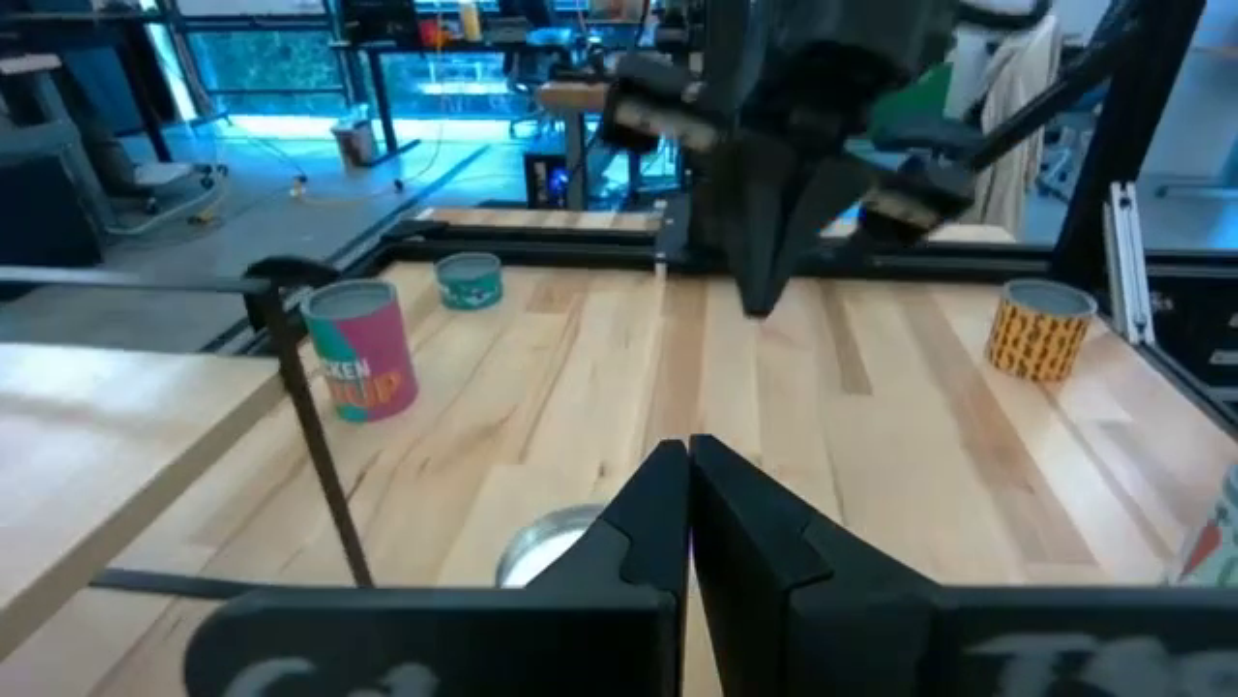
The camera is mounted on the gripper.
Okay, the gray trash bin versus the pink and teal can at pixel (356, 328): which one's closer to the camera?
the pink and teal can

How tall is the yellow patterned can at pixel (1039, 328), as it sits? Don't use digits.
six centimetres

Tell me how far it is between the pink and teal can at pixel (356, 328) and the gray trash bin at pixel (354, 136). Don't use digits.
four hundred twenty centimetres

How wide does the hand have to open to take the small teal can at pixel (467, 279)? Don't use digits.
six centimetres

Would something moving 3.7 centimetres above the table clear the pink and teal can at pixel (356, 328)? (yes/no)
no

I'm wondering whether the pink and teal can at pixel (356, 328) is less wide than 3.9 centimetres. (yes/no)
no

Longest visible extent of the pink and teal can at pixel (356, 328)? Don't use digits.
ten centimetres

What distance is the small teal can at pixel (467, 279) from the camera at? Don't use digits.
sixty centimetres

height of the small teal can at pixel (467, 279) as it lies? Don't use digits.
three centimetres

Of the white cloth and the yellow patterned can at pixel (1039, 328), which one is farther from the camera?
the white cloth

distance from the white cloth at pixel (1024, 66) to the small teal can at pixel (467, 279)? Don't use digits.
two hundred thirty-five centimetres

